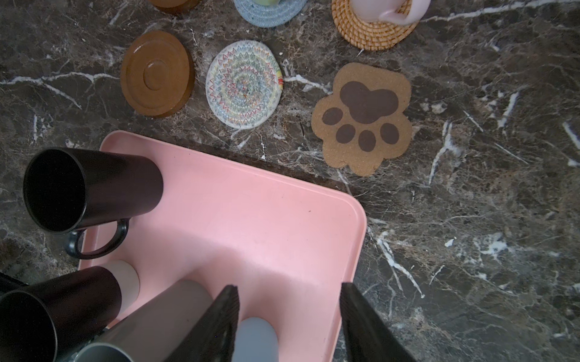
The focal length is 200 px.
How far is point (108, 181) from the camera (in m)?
0.215
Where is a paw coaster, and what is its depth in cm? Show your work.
Location: (363, 115)
Edges: (314, 108), (411, 132)
Span in the image = √((411 − 314)² + (132 − 108)²) = 100 px
Real span ≈ 11.6 cm
Depth = focal length × real span ÷ span in the image = 200 × 11.6 ÷ 100 = 23.2 cm
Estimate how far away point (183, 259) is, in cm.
28.8
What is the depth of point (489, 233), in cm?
23.1
